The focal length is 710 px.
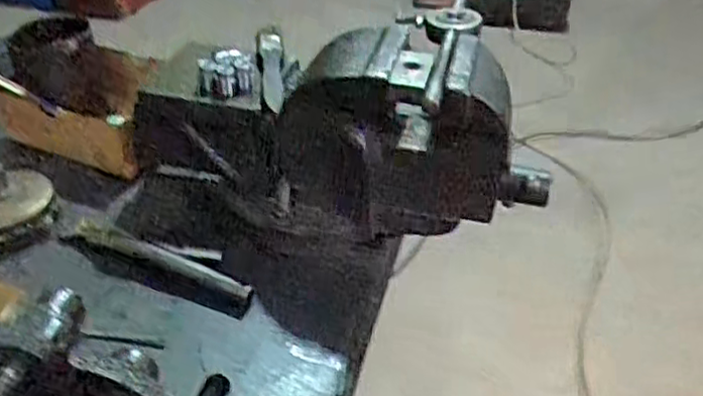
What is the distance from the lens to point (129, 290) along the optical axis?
52.2 cm

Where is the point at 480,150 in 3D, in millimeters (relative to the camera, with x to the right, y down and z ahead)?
(97, -36, 530)

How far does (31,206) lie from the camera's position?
0.566 m

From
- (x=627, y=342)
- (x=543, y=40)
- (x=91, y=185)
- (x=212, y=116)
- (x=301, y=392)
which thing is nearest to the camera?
(x=301, y=392)

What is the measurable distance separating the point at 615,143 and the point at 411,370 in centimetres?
93.3

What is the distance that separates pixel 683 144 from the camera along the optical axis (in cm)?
197.8

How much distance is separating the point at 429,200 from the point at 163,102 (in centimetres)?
22.1

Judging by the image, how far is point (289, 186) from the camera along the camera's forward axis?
1.822ft

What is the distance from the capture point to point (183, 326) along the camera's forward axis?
0.495 m

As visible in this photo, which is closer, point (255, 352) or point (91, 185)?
point (255, 352)

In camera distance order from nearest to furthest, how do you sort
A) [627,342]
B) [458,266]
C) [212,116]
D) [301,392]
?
[301,392] < [212,116] < [627,342] < [458,266]

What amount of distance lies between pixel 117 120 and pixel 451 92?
0.371 metres

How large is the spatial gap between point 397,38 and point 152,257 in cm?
25.0

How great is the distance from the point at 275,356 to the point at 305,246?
116 mm

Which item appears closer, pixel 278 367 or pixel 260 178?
pixel 278 367

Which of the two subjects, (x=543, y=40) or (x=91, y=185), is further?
(x=543, y=40)

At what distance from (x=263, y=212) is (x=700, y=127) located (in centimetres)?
181.1

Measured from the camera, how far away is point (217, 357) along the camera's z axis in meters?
0.476

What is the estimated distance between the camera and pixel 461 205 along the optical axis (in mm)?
568

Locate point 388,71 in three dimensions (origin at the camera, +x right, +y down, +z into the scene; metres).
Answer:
(0.026, -0.089, 0.492)

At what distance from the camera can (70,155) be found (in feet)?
2.143

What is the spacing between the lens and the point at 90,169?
2.125 ft

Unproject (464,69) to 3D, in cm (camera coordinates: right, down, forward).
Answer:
(8.0, -9.2, 50.0)
